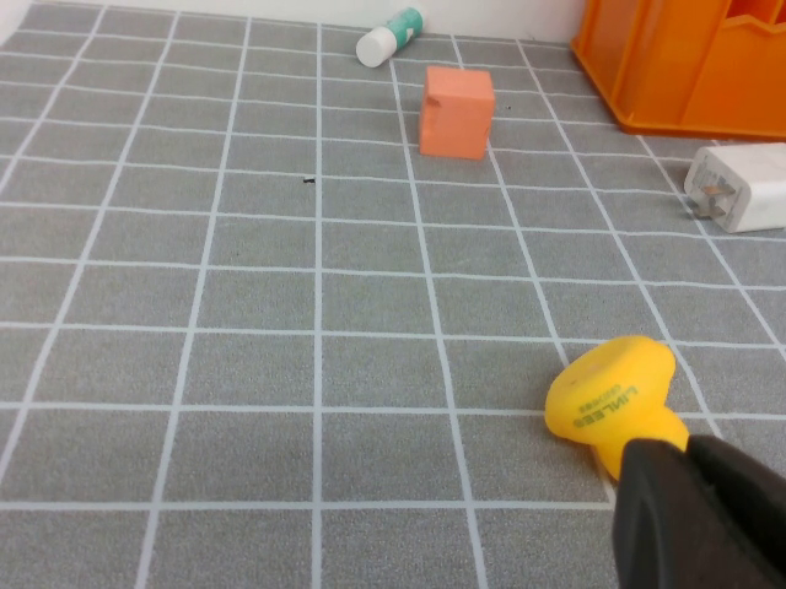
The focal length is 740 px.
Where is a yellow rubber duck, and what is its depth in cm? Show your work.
Location: (614, 399)
Edges: (555, 435), (669, 385)
Apparent size = √((669 − 555)² + (435 − 385)²) = 124 px
Actual size ≈ 4.0 cm
Distance from the camera = focal length × actual size ÷ apparent size = 740 × 4.0 ÷ 124 = 23.9 cm
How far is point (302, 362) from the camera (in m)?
0.280
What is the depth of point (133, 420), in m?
0.251
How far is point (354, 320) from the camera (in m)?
0.302
